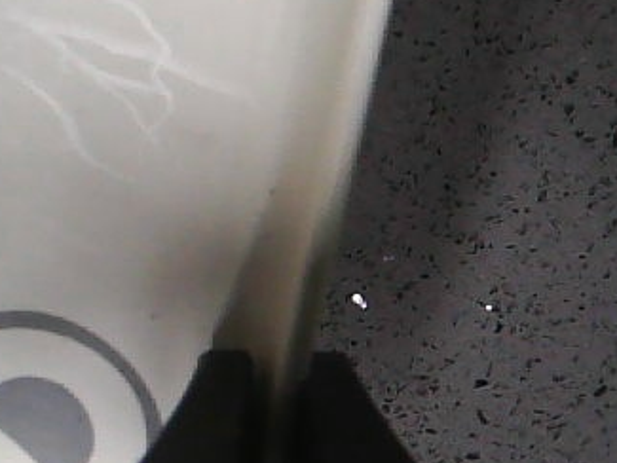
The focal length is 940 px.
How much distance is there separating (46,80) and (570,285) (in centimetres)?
18.5

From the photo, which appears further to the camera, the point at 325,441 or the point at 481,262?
the point at 481,262

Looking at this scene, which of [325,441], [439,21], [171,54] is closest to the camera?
[325,441]

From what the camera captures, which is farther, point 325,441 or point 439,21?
point 439,21

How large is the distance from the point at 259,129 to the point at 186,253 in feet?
0.07

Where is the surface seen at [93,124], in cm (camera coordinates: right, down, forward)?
(-3.0, -1.5, 13.1)

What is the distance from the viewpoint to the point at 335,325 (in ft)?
0.90

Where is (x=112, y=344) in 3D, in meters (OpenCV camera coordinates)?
(-0.028, 0.016, 0.135)

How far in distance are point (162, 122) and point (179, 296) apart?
2.5 centimetres

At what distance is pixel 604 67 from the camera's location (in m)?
0.27

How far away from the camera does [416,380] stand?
27.4 centimetres

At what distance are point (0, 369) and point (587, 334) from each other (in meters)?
0.18

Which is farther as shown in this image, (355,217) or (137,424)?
(355,217)

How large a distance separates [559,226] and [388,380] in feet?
0.22

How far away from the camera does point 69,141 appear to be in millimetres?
132

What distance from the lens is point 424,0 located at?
0.27m

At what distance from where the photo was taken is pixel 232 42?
122 mm

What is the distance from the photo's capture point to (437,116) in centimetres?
27.2

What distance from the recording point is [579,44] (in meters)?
0.27

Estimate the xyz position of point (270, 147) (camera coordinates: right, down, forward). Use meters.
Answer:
(-0.005, -0.011, 0.126)

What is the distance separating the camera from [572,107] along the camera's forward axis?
274mm

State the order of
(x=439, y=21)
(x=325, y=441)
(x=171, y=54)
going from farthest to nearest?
(x=439, y=21) → (x=171, y=54) → (x=325, y=441)
